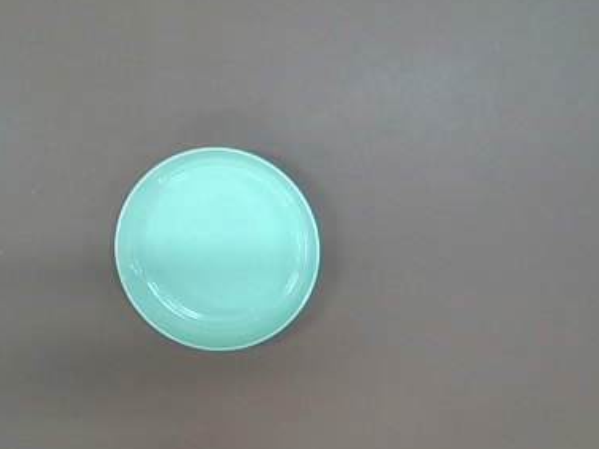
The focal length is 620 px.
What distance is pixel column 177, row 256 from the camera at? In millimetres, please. Approximately 618 millimetres.
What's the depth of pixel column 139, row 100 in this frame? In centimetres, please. Approximately 61 centimetres.
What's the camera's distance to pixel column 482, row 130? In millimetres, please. Approximately 600 millimetres.
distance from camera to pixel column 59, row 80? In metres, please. Approximately 0.61 metres.
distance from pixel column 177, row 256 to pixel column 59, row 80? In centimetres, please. Approximately 20 centimetres.
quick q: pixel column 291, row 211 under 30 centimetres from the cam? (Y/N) N.
